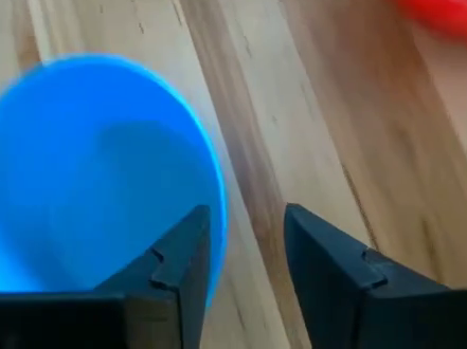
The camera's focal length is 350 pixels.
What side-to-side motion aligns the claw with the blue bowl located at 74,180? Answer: Left by 8.3 centimeters
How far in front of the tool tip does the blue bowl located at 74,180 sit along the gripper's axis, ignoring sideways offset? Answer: Approximately 6.2 centimeters
